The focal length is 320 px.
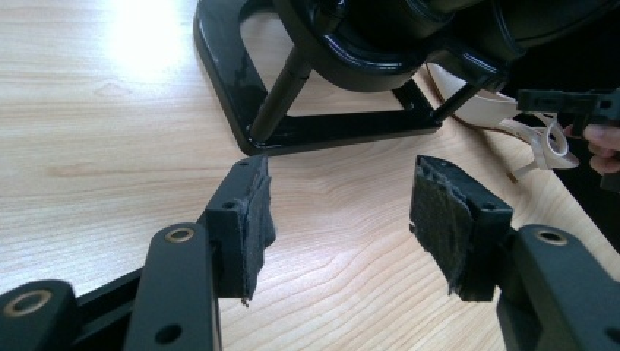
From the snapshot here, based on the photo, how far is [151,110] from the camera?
0.214m

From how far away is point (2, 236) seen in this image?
14.3 centimetres

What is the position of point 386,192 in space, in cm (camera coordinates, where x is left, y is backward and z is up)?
(-7.0, -28.9, -1.5)

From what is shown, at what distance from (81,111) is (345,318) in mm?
208

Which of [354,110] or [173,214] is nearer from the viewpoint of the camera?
[173,214]

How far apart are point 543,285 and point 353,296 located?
0.565 ft

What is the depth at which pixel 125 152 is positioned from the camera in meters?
0.190

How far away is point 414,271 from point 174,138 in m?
0.206

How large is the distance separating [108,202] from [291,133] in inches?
5.28

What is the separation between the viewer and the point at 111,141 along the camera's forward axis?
0.623ft

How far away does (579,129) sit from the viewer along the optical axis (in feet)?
1.104

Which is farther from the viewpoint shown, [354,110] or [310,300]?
[354,110]

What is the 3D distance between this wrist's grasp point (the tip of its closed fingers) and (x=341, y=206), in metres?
0.144

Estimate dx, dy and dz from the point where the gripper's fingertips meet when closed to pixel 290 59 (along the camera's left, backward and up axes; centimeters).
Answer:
(2.1, -7.1, 6.9)

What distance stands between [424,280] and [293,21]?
213 mm

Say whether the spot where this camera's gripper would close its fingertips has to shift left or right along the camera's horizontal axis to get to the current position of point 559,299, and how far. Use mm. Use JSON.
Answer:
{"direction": "right", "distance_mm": 30}

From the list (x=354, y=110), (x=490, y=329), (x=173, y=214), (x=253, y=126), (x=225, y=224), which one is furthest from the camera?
(x=354, y=110)

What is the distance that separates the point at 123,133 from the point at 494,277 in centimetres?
20.6

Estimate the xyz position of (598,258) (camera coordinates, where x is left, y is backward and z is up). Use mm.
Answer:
(-396, -432, -113)

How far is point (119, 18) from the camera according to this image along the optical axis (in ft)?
0.792

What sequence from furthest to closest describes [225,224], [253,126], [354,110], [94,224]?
[354,110] → [253,126] → [94,224] → [225,224]

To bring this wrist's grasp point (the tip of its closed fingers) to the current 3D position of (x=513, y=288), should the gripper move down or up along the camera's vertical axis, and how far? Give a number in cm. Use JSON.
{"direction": "down", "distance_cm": 2.3}

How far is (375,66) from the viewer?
177mm

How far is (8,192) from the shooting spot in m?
0.152

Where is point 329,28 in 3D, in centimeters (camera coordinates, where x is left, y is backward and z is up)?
(-1.0, -16.0, 7.5)

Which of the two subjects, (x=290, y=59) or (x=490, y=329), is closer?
(x=290, y=59)

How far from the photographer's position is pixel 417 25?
180mm
